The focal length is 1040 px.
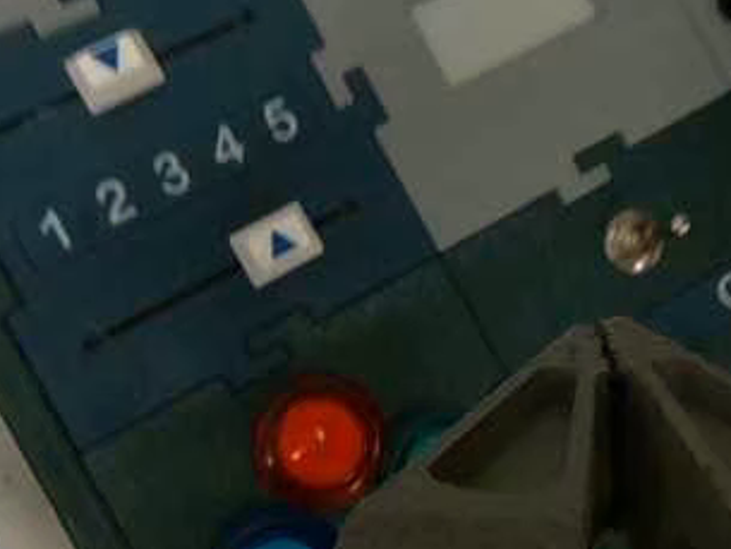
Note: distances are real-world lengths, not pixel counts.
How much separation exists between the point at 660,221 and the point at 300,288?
0.331ft

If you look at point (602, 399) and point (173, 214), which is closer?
point (602, 399)

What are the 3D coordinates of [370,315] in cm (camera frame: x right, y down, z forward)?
(0.2, 1.0, 27.3)

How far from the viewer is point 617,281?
282 millimetres

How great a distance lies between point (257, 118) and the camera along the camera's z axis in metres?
0.27

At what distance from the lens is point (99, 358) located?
0.866 ft

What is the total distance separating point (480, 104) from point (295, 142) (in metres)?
0.05

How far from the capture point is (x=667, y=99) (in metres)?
0.29

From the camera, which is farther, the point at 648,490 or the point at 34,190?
the point at 34,190

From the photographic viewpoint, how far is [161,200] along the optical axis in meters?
0.27

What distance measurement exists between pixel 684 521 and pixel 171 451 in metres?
0.19

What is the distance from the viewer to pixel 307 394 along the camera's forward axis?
0.27 metres

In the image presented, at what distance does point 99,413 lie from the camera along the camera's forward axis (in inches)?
10.36

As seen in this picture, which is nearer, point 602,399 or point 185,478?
point 602,399

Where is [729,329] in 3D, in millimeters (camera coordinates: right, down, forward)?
(103, 16, 285)

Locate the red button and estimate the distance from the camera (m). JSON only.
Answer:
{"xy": [319, 442], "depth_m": 0.261}

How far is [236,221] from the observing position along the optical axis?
0.27m

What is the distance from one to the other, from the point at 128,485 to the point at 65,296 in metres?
0.05
